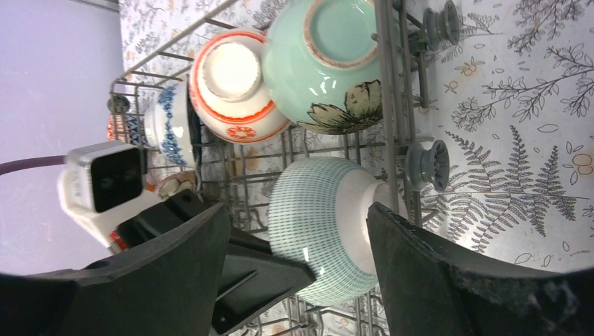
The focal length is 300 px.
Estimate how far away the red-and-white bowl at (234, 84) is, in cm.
26.5
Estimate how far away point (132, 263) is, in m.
0.075
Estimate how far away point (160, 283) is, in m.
0.077
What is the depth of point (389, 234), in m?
0.114
